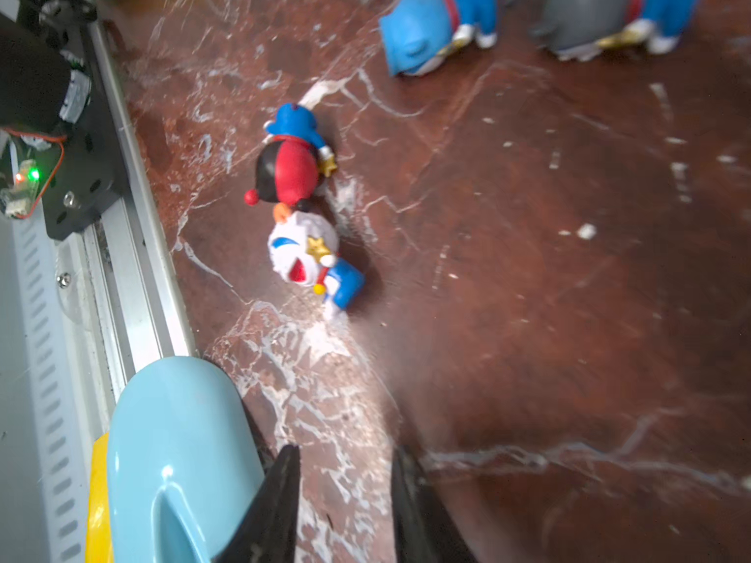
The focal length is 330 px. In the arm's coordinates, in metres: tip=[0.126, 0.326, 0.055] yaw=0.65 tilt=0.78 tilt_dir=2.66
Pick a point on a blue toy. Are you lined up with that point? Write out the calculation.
Blue toy: at (434, 23)
Where the gripper would land if lowered vertically: (382, 426)
Error right in the image ≈ 0.034 m
Error up in the image ≈ 0.147 m
Image right, in the arm's axes = (cos(yaw), sin(yaw)) = (cos(0.65), sin(0.65)) = (0.796, 0.605)
Image up, in the arm's axes = (-sin(yaw), cos(yaw)) = (-0.605, 0.796)
Move = error right × image right + error up × image up = 0.034 × (0.796, 0.605) + 0.147 × (-0.605, 0.796) = (-0.062, 0.138) m
New position = tip + move = (0.126, 0.326) + (-0.062, 0.138) = (0.064, 0.464) m
Length of the move = √((-0.062)² + 0.138²) = 0.151 m
Lined up (within 0.02 m)? 0.151 ≥ 0.02, so no
